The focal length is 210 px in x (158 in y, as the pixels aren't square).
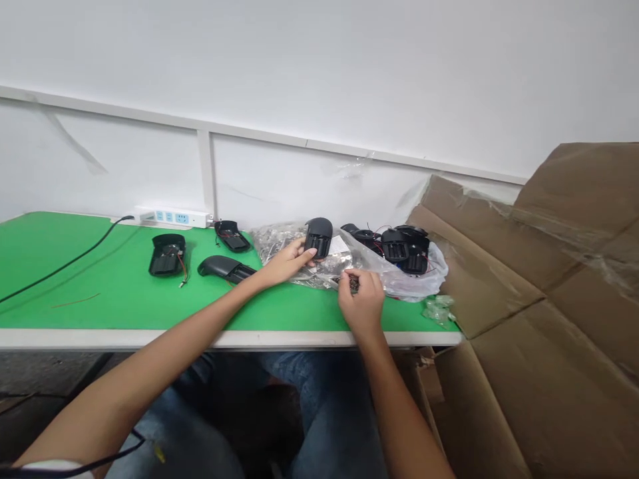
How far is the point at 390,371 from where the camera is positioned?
32.0 cm

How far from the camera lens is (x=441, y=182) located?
54.1 centimetres

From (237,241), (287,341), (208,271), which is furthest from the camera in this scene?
(237,241)

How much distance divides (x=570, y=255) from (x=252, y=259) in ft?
1.782

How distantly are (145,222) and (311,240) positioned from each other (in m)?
0.481

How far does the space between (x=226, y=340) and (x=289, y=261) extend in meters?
0.195

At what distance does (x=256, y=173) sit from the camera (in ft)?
1.713

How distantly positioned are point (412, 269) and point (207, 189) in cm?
57.2

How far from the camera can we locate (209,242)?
53.1 cm

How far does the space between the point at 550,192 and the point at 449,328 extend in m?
0.357

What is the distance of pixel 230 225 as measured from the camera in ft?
1.866

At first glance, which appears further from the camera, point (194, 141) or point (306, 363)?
point (306, 363)

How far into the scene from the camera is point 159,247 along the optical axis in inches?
18.00

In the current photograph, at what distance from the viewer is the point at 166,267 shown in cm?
39.6

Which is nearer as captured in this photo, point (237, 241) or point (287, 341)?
point (287, 341)

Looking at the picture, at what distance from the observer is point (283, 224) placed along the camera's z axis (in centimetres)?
53.5

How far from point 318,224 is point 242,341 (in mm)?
319

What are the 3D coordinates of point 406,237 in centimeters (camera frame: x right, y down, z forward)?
(22.0, -0.7, 55.0)

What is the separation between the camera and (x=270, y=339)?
13.30 inches

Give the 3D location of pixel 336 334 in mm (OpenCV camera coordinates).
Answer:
(28, 223, 371)

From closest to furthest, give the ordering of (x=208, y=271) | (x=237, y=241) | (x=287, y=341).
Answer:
(x=287, y=341) < (x=208, y=271) < (x=237, y=241)

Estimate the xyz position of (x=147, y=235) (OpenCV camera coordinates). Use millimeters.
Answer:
(-434, -13, 507)

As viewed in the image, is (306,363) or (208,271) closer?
(208,271)
